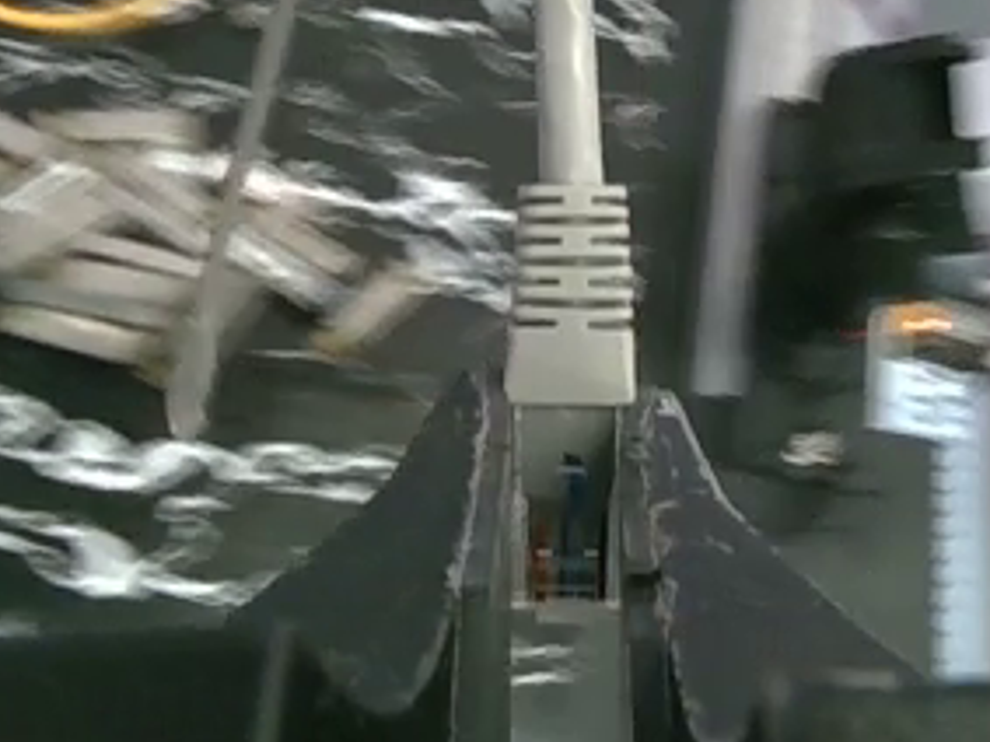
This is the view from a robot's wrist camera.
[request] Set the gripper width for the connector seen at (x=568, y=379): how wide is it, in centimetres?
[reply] 1.3
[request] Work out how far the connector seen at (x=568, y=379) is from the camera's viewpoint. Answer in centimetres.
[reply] 13.5
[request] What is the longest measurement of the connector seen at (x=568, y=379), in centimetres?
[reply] 2.7
